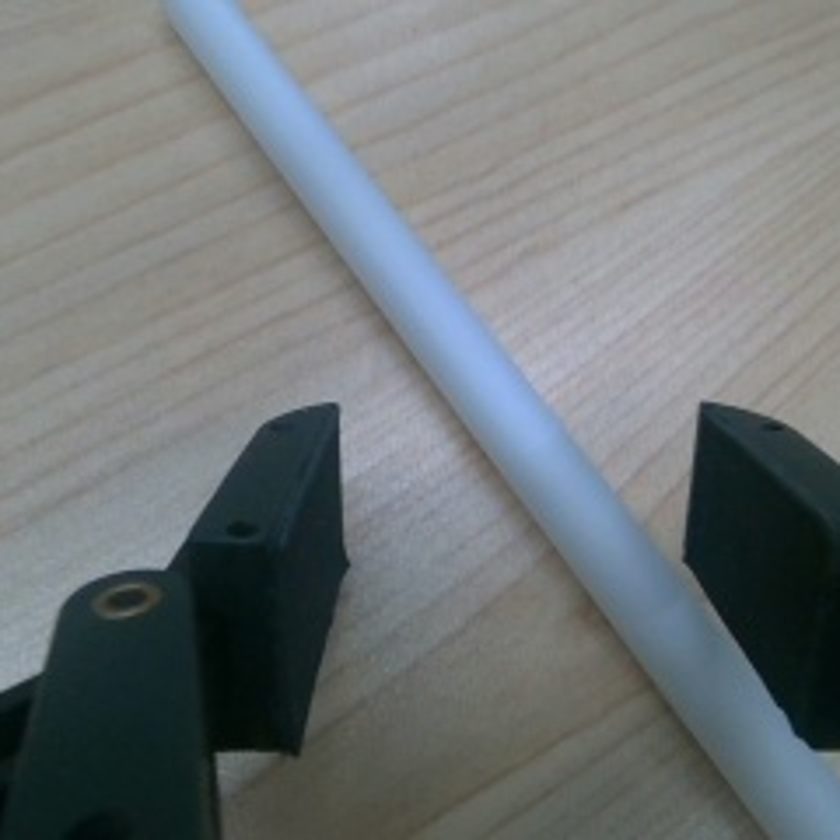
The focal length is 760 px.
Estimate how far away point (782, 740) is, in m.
0.102
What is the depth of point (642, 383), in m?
0.136
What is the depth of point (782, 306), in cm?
14.4
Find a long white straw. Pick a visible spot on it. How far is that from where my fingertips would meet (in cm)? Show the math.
Where the fingertips would meet: at (502, 470), depth ~ 11.4 cm
Long white straw: at (799, 803), depth ~ 10.3 cm
Ahead = object depth - fingertip depth = 10.3 - 11.4 = -1.1 cm
Right of the fingertips ~ 4.0 cm
Down from the fingertips ~ 4.5 cm
Distance = sqrt(ahead**2 + right**2 + down**2) = sqrt((-1.1)**2 + 4.0**2 + 4.5**2) = 6.1 cm
